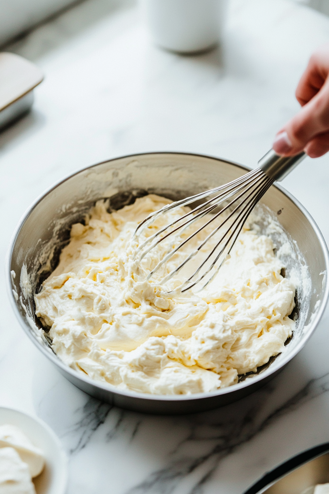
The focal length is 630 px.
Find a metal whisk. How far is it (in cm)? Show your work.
Position in the image: (211, 210)
Endpoints: (146, 278), (303, 153)
Apparent size = √((303 − 146)² + (278 − 153)²) = 201 px
True size ≈ 15.9 cm
Distance = focal length × true size / apparent size = 630 × 15.9 / 201 = 49.8 cm
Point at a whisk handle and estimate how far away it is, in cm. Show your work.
Position in the image: (279, 164)
Endpoints: (259, 167), (304, 156)
Apparent size = √((304 − 259)² + (167 − 156)²) = 46 px
True size ≈ 3.4 cm
Distance = focal length × true size / apparent size = 630 × 3.4 / 46 = 46.6 cm
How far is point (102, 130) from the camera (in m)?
0.66
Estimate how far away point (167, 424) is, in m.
0.47
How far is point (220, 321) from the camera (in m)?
0.48
